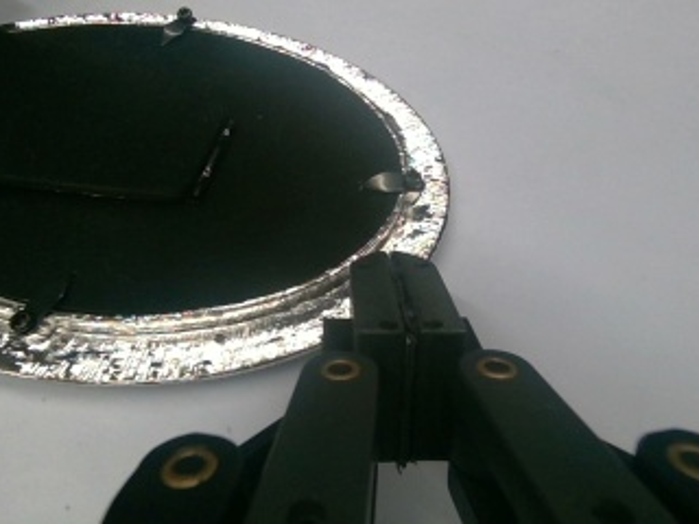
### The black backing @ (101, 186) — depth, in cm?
Roughly 10.9 cm from the viewpoint.

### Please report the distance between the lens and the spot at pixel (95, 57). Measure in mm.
Estimated at 153 mm.

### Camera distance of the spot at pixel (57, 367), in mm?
92 mm from the camera.

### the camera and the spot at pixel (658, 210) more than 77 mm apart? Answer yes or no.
Yes

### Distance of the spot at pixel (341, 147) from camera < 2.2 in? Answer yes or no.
No

